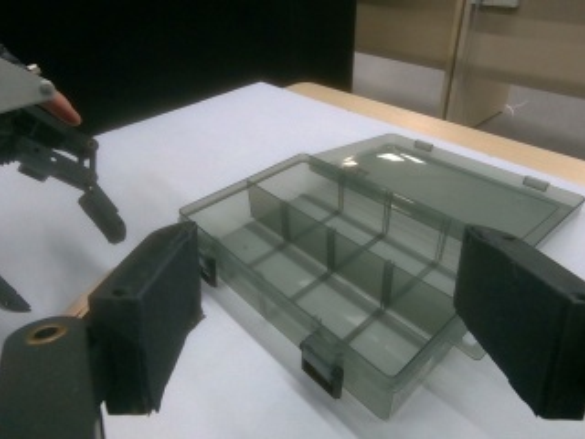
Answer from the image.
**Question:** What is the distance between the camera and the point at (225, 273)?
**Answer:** 10.8 inches

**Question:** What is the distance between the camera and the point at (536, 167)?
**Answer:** 17.1 inches

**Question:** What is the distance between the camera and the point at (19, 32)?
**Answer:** 27.7 inches

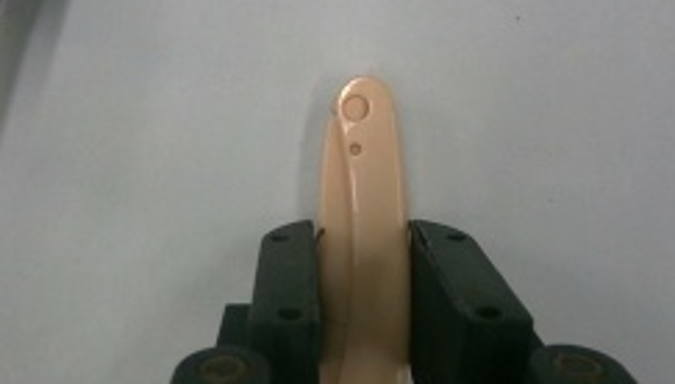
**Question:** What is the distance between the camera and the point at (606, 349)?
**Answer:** 4.5 inches

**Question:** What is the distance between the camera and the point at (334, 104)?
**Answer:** 4.4 inches

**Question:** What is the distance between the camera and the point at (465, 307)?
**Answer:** 2.9 inches

